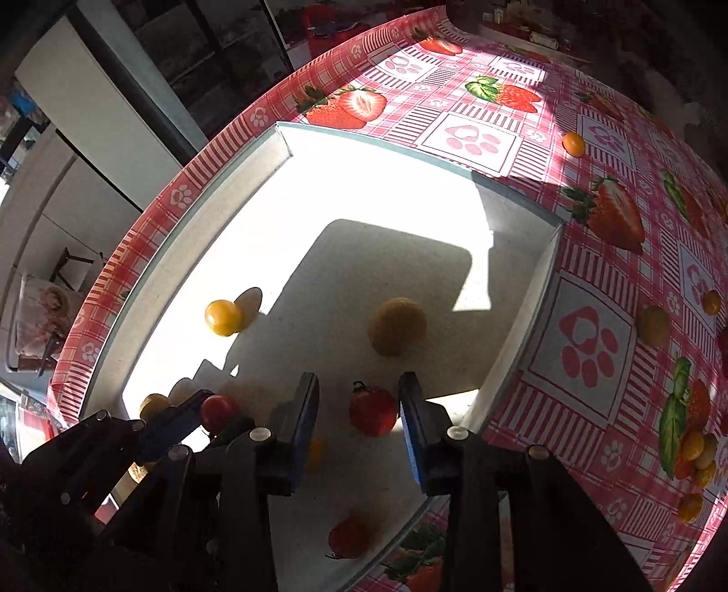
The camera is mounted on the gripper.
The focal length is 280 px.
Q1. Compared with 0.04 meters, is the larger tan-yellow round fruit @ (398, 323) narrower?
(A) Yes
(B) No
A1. (A) Yes

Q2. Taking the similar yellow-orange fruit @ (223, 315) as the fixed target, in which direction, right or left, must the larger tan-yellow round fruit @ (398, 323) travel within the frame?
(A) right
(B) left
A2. (B) left

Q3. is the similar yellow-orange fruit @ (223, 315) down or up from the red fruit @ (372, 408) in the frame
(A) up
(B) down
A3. (A) up

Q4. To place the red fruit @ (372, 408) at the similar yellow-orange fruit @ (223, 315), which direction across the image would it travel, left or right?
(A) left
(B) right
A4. (A) left

